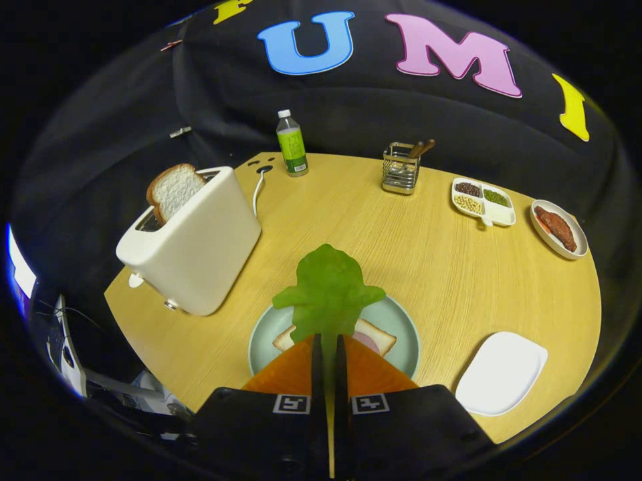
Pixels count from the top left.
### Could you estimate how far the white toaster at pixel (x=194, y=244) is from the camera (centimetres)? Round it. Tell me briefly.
24 cm, roughly.

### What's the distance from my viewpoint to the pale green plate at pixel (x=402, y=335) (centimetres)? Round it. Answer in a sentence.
I'd estimate 22 cm.

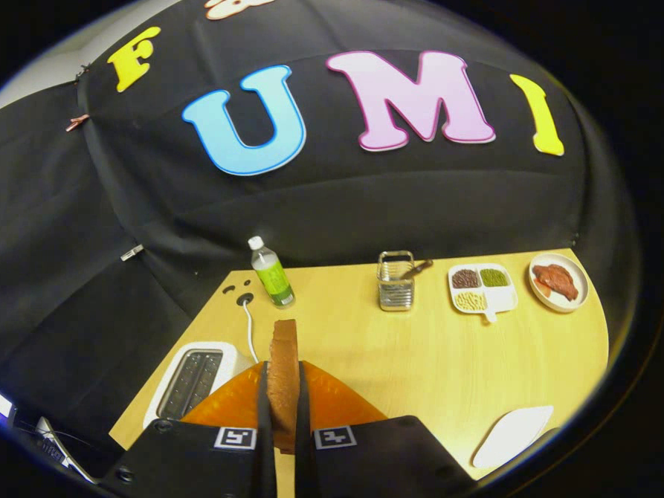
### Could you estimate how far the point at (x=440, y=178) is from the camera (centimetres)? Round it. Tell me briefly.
54 cm, roughly.

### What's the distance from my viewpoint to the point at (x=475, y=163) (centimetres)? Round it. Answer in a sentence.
I'd estimate 50 cm.

